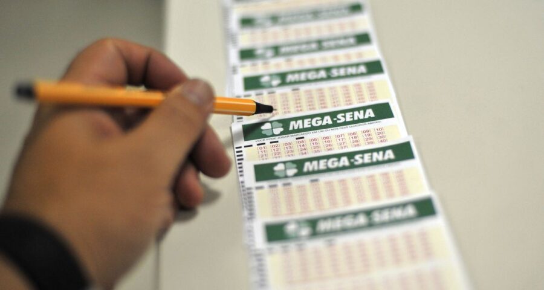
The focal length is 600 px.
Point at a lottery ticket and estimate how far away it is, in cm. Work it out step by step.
Pixel: (331, 180)
Edges: (244, 193), (422, 169)
Apparent size = √((422 − 244)² + (193 − 169)²) = 180 px
Actual size ≈ 9.1 cm
Distance = focal length × actual size ÷ apparent size = 600 × 9.1 ÷ 180 = 30.3 cm
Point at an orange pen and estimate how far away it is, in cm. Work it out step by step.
Pixel: (124, 97)
Edges: (16, 90), (273, 108)
Apparent size = √((273 − 16)² + (108 − 90)²) = 258 px
Actual size ≈ 11.8 cm
Distance = focal length × actual size ÷ apparent size = 600 × 11.8 ÷ 258 = 27.4 cm
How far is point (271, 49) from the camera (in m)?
0.37
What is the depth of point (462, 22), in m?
0.37
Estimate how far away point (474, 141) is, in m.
0.32
